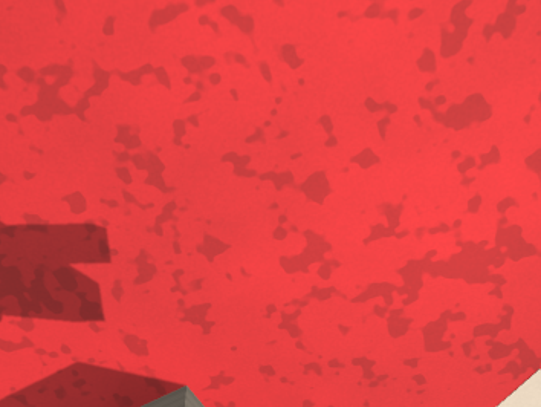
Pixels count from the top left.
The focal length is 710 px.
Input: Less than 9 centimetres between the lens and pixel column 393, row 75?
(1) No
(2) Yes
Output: 1
